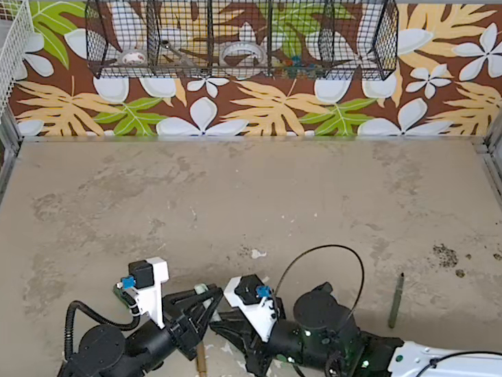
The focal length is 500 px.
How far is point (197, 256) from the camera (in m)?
1.029
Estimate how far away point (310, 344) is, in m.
0.633
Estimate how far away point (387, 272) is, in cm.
100.1
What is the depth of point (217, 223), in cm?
107.1
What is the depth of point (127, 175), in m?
1.163
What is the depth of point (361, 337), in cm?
66.1
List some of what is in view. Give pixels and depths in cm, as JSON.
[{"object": "grey blue pen", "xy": [393, 314], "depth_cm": 94.2}]
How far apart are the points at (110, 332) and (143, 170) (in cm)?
59.3
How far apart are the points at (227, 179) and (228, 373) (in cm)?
44.1
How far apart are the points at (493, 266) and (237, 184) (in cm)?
55.6
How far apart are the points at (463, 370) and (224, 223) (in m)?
0.611
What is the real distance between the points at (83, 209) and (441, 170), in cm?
82.5
